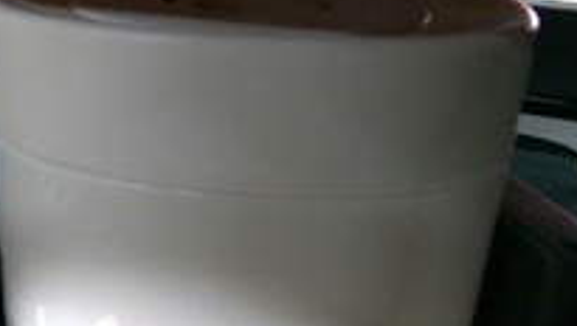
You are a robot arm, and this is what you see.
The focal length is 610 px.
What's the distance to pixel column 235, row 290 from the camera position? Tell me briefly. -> 0.062 m, roughly.
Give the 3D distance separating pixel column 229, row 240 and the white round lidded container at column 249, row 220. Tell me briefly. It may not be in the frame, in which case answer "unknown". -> 0.003 m or so.
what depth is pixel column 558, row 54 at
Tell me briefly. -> It's 0.961 m away.
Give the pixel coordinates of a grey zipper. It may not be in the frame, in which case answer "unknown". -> unknown
